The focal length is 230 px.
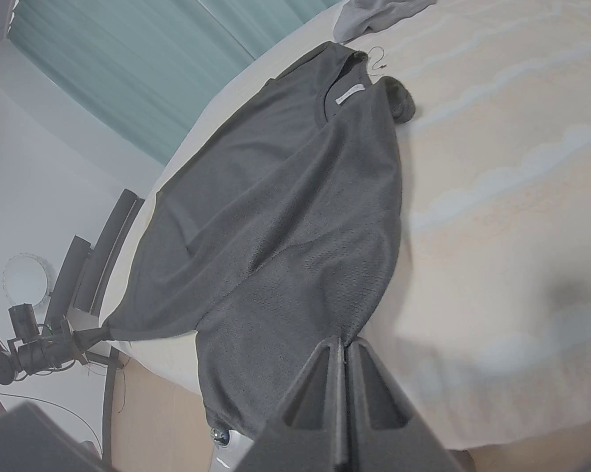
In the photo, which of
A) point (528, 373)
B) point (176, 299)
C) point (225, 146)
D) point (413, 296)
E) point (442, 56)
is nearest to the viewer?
point (528, 373)

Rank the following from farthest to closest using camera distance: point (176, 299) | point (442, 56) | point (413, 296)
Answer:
point (176, 299)
point (442, 56)
point (413, 296)

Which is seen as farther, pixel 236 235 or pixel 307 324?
pixel 236 235

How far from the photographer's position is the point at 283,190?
0.194m

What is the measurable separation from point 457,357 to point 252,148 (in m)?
0.319

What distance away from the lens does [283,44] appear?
2.475 ft

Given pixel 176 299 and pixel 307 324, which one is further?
pixel 176 299

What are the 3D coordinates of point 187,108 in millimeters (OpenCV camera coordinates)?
(-1025, -1130, 1868)

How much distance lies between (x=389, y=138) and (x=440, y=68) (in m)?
0.106

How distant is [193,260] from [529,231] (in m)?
0.296

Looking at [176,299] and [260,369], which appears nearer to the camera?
[260,369]

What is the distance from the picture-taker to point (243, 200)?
0.740 feet

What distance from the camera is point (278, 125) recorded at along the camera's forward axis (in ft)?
0.954

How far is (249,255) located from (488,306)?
0.163 metres

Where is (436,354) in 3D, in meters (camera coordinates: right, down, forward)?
(0.057, 0.052, 0.080)

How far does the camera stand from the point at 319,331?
0.116m

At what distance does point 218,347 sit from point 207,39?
6.450 feet

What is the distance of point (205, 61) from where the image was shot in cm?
145.9

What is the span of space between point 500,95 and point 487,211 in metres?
0.093

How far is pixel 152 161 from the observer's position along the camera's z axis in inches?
95.81

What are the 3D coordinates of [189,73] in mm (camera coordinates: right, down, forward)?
(-908, -1278, 1554)

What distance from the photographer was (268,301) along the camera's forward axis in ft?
0.482

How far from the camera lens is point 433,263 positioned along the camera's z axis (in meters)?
0.096
